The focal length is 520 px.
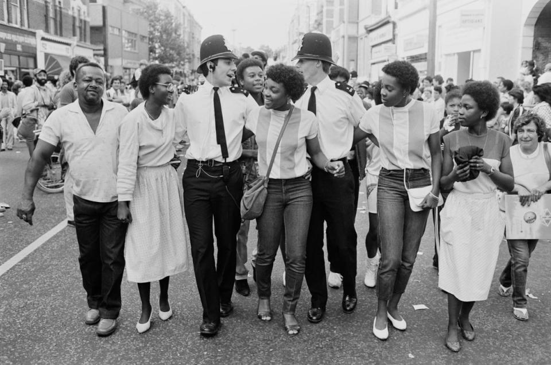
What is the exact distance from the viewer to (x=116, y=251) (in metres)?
4.00

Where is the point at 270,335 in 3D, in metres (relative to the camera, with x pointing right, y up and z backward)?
(-0.04, -1.17, -3.98)

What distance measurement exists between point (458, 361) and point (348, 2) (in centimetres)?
4989

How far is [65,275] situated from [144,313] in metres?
1.57

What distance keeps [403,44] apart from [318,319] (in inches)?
1079

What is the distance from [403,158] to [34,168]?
275cm

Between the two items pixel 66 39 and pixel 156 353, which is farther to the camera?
pixel 66 39

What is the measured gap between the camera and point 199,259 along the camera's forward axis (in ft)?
13.1

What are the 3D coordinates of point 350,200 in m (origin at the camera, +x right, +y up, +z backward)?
(0.61, -0.15, -4.21)

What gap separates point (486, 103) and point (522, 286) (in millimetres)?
1647

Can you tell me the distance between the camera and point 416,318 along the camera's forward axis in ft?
14.1

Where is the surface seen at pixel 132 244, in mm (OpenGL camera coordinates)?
(-1093, -471, -3984)

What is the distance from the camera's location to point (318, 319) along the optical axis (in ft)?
13.9

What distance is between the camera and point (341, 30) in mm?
56438

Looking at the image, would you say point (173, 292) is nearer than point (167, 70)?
No

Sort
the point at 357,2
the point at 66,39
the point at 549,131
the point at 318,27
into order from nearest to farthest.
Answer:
the point at 549,131
the point at 66,39
the point at 357,2
the point at 318,27

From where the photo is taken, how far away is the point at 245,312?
174 inches

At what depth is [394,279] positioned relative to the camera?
402cm

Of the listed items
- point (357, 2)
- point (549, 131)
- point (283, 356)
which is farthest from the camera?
point (357, 2)

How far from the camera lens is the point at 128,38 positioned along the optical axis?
5734 centimetres

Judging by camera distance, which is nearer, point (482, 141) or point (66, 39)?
point (482, 141)

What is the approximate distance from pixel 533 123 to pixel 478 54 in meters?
15.9

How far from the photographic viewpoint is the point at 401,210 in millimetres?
3951
